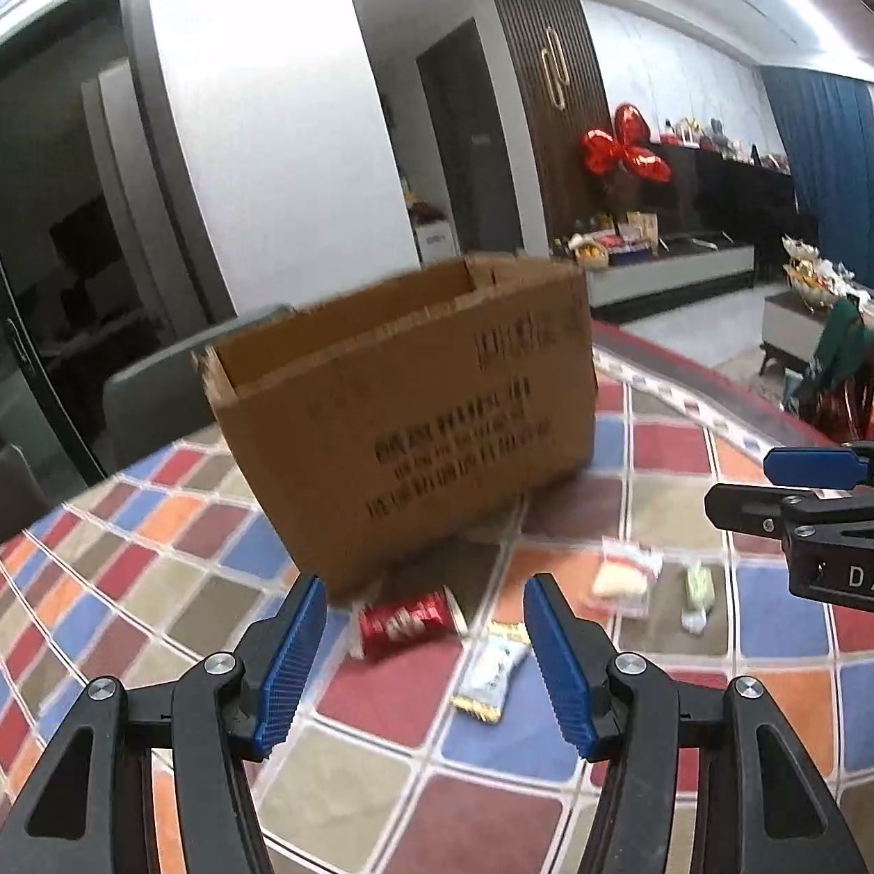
The brown cardboard box located at (385, 416) has a depth from the camera of 0.22 m.
The longest side of the red wrapper located at (389, 626) is approximately 0.06 m.
Seen from the camera, the red wrapper located at (389, 626) lies at a depth of 0.23 m.
